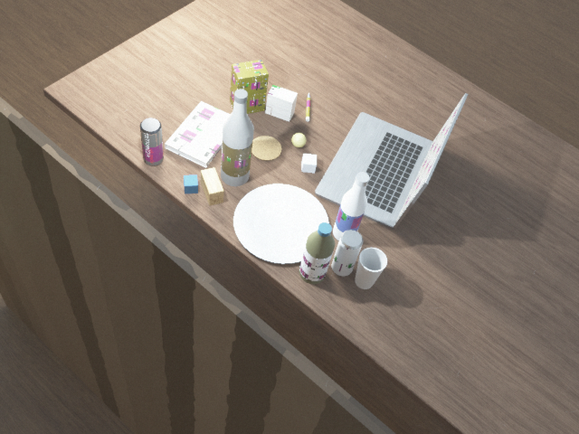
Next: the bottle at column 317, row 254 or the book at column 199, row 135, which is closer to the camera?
The bottle is closer.

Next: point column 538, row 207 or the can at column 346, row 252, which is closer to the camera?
The can at column 346, row 252 is closer.

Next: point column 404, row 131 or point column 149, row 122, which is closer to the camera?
Point column 149, row 122 is closer.

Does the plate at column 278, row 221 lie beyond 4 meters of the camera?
No

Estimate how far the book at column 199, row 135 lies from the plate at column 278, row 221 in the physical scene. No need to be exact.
That's roughly 0.3 meters.

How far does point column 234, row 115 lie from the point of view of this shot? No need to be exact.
1.6 meters or so.

